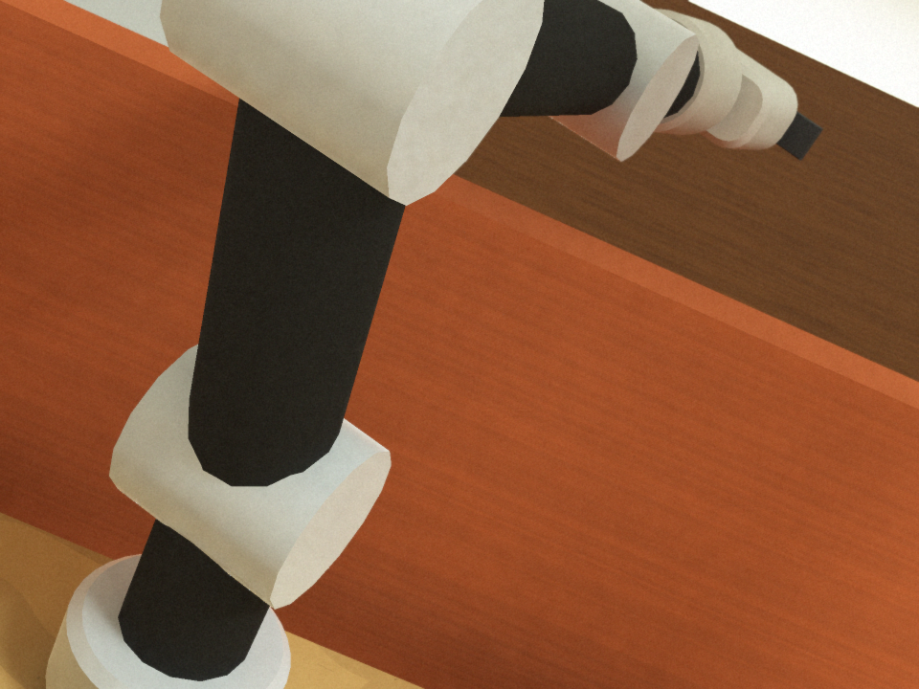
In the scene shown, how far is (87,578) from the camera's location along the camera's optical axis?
19.20 inches

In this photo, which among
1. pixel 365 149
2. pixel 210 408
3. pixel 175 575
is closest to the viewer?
pixel 365 149

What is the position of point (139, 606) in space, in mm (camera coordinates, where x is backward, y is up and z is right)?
(-460, -81, -98)

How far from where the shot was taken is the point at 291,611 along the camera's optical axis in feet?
1.952

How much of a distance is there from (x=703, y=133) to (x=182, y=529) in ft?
1.193

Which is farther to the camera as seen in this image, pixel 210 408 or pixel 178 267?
pixel 178 267

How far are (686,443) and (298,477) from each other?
16.8 centimetres

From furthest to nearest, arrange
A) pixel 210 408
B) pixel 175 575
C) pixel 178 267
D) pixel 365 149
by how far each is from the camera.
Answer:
pixel 178 267
pixel 175 575
pixel 210 408
pixel 365 149

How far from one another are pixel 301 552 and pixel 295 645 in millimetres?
132

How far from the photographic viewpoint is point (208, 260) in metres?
0.520

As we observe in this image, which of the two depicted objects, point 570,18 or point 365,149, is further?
point 570,18

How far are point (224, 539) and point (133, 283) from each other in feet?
0.458

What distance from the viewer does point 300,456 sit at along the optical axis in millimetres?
412

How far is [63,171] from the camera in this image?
511mm

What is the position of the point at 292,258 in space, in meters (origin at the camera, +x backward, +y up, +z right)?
(-0.351, 0.020, -0.039)

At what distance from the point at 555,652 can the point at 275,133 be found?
1.040 feet

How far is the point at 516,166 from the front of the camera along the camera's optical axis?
303.0 cm

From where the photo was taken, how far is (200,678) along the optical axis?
467mm

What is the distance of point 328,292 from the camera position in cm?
36.1

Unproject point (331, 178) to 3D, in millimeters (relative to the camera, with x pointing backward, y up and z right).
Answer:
(-332, 37, -28)

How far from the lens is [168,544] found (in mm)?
445

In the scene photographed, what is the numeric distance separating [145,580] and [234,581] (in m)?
0.031

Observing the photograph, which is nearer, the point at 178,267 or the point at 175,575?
the point at 175,575
